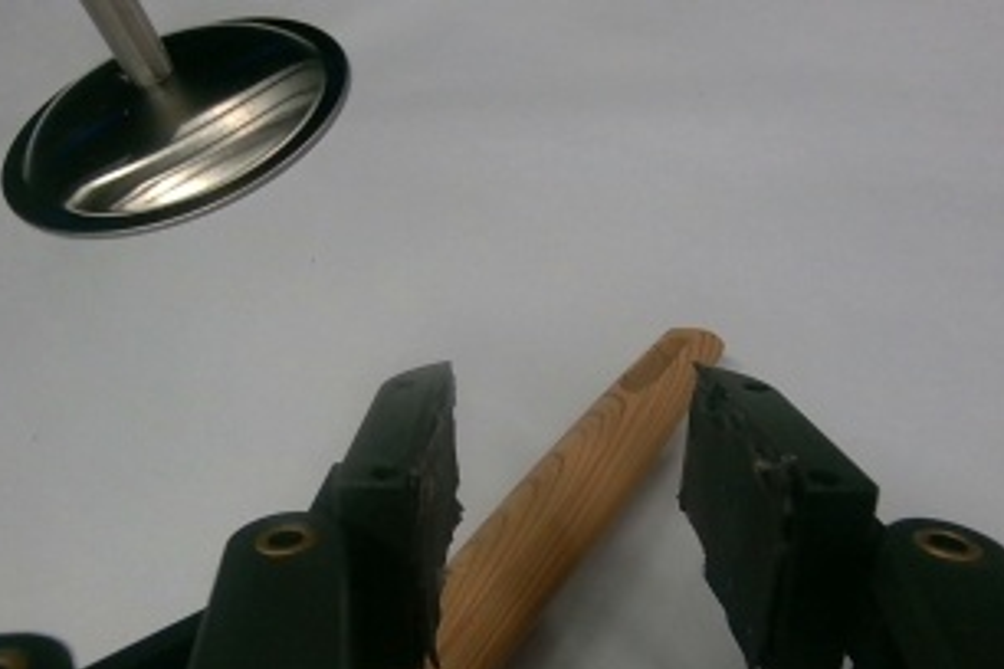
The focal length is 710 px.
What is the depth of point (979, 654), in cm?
5.5
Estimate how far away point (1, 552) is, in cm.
18.5
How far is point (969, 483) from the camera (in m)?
0.156
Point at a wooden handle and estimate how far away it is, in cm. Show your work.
Location: (523, 549)
Edges: (497, 511), (573, 569)
Span in the image = sqrt((573 - 497)^2 + (569 - 511)^2) = 96 px
Physical span ≈ 1.9 cm
Distance = focal length * physical span / span in the image = 710 * 1.9 / 96 = 14.1 cm
